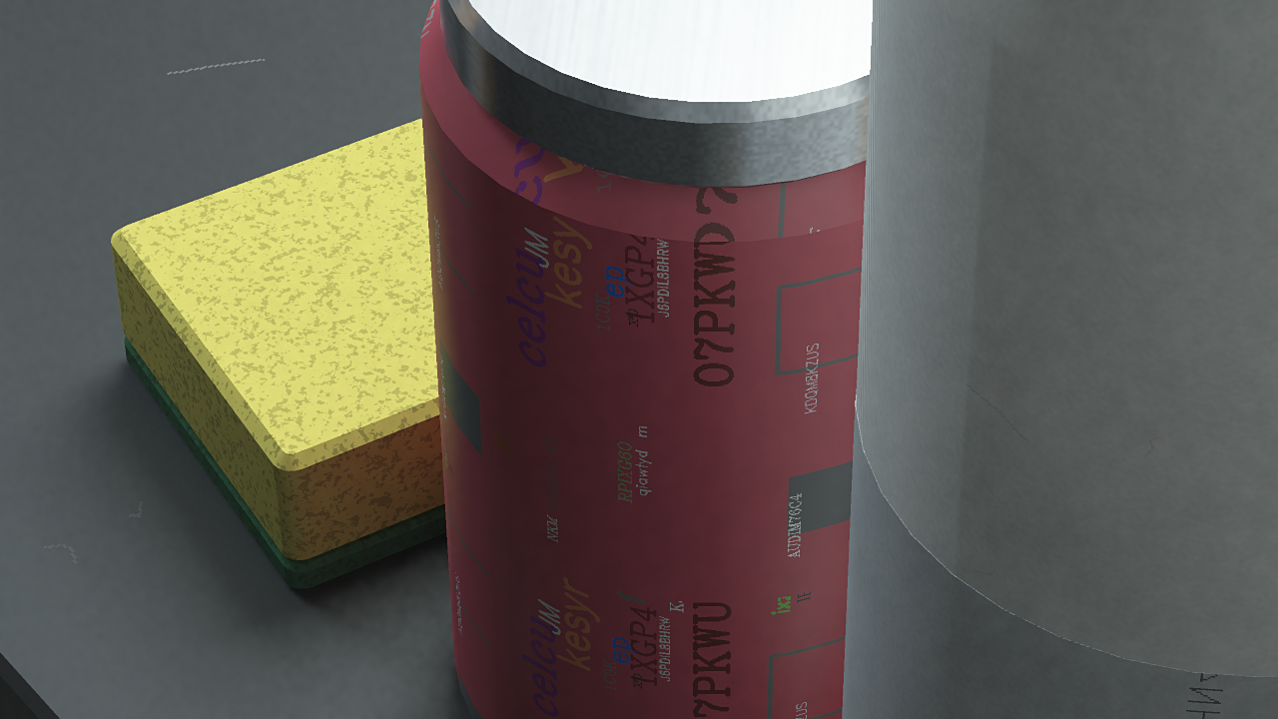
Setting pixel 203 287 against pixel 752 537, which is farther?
pixel 203 287

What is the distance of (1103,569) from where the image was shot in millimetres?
418

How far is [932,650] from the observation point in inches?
17.59

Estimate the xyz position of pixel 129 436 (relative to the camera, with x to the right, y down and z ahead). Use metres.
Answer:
(-0.091, 0.014, 0.679)

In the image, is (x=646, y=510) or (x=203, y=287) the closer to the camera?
(x=646, y=510)

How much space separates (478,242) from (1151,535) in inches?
6.08

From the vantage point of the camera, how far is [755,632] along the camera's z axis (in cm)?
57.0

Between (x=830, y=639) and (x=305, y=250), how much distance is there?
0.142 meters

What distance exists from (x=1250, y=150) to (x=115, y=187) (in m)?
0.392

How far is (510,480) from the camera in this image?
56.6 centimetres

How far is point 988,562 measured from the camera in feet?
1.406

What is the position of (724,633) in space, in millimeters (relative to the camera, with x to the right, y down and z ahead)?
(13, 41, 570)

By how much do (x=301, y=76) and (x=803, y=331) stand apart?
0.813 ft

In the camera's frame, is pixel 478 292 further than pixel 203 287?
No

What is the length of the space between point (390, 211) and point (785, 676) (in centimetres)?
14.0

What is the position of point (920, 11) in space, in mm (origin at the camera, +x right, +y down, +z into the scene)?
(29, -36, 394)

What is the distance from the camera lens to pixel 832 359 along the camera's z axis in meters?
0.536

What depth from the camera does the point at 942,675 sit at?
44.7 centimetres

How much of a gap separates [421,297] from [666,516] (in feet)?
0.387

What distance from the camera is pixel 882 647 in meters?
0.460

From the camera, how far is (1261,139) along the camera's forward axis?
0.372 meters
